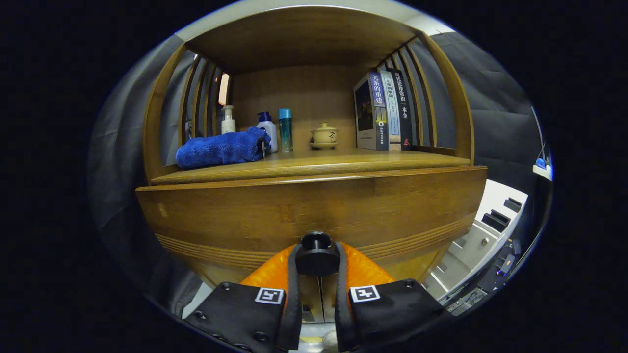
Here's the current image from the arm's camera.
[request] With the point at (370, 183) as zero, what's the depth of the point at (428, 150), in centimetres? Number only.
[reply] 15.0
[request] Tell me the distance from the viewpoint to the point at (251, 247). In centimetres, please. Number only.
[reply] 15.8
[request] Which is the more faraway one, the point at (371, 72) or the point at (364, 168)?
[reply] point at (371, 72)
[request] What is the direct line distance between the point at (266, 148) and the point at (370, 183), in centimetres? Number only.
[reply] 28.9
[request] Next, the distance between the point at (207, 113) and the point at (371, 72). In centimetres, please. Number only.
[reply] 44.6
